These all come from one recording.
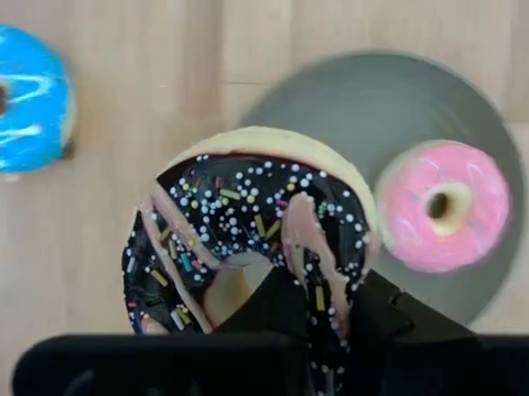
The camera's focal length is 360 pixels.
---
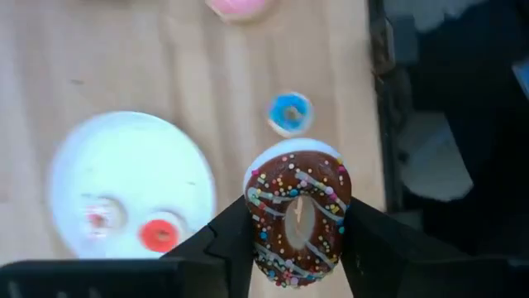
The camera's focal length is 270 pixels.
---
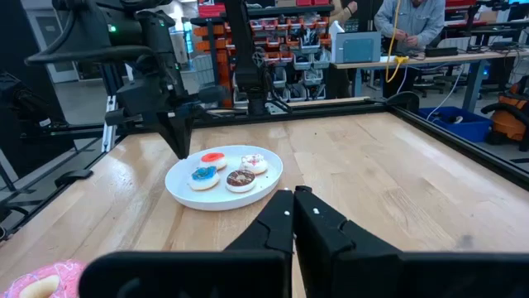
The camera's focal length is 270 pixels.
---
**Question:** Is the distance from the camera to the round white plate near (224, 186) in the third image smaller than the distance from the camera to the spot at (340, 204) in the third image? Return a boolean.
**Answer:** False

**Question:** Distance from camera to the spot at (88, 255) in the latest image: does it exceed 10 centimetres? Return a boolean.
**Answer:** True

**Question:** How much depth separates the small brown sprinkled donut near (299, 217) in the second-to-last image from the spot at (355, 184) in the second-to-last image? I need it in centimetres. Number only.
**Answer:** 22.3

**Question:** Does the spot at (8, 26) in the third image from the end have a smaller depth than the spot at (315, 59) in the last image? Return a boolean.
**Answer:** True

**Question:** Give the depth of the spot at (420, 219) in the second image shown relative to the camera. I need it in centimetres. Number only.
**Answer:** 30.8

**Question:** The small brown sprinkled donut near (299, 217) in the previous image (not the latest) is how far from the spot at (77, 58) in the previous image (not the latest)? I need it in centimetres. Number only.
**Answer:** 35.4

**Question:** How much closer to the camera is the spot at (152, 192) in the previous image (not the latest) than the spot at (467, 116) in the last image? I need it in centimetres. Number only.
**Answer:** 210.3

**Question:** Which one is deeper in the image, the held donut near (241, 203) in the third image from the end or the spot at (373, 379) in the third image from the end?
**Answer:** held donut near (241, 203) in the third image from the end

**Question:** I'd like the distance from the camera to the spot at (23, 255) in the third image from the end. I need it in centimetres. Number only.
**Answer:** 24.6

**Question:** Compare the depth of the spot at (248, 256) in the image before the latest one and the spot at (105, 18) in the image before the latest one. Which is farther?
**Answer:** spot at (105, 18) in the image before the latest one

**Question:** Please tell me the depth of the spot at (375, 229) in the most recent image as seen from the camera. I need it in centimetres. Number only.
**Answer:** 32.8

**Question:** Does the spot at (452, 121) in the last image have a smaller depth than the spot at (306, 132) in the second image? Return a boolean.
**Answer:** False

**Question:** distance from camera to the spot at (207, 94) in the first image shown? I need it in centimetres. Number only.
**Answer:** 23.1

